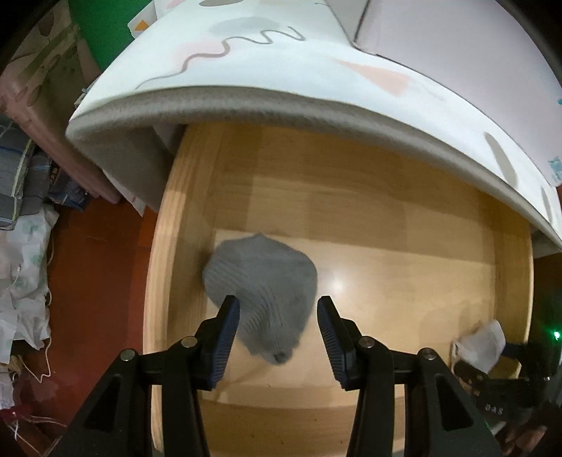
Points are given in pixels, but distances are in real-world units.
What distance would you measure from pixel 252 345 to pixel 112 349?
1.910 feet

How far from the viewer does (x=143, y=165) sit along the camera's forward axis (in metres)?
0.105

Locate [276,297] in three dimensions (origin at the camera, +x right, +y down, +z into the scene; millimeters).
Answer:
(-1, 36, 136)

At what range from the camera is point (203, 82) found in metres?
0.049

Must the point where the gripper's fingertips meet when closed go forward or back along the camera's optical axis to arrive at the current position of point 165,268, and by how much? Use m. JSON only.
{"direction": "back", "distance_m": 0.025}

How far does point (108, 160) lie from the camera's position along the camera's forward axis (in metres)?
0.082

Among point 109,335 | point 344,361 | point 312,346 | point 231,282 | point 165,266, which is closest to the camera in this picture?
point 344,361

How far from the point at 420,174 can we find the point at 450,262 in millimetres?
114

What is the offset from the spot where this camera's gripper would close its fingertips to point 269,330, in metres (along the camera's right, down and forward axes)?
(-0.005, 0.023, 0.002)

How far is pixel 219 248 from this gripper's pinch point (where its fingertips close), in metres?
0.051

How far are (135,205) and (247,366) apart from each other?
201 mm

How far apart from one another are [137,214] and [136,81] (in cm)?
57.0

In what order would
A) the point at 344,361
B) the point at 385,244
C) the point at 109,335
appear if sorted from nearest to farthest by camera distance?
the point at 344,361 < the point at 385,244 < the point at 109,335

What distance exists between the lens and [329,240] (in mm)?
192

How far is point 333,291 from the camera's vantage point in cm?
18.3

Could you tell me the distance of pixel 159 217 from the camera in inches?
4.40

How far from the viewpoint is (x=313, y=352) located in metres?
0.171

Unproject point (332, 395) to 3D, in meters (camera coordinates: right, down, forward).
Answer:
(0.052, 0.146, 0.163)

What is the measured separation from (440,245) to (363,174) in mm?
126

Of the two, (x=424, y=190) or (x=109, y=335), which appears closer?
(x=424, y=190)

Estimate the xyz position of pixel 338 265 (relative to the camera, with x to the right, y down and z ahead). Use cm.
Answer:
(5.4, 2.1, 18.8)

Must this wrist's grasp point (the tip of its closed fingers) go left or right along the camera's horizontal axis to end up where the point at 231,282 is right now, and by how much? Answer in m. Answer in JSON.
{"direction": "left", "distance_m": 0.029}

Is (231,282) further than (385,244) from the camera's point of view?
No

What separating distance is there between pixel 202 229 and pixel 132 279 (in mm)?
467

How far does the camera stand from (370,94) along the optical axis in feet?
0.174

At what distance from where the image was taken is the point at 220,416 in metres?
0.131

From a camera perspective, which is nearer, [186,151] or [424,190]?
[186,151]
